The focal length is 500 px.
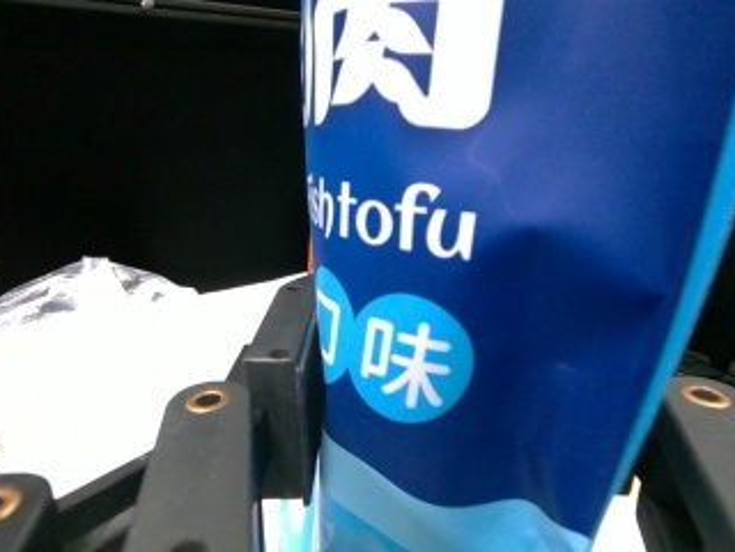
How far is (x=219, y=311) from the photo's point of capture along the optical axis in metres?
0.60

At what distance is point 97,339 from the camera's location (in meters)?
0.43

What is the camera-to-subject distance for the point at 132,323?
450 mm

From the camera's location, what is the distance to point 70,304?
43.7 centimetres

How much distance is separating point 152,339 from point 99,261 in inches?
4.21

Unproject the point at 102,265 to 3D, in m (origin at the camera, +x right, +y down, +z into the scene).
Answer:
(-0.250, -0.010, 0.477)

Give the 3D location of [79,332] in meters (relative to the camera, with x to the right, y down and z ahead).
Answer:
(-0.247, 0.048, 0.434)

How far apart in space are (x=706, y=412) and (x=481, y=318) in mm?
36

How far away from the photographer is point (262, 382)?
0.247 feet

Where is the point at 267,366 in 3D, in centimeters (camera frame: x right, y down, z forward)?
(-1.5, 1.4, 7.5)

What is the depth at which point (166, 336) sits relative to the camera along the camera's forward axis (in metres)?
0.44

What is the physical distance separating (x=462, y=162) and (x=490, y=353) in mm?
23

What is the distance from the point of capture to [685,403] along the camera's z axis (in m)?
0.07

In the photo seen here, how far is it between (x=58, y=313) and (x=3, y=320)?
0.04 meters

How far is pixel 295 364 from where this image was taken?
7.4cm

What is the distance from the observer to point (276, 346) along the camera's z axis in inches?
3.07
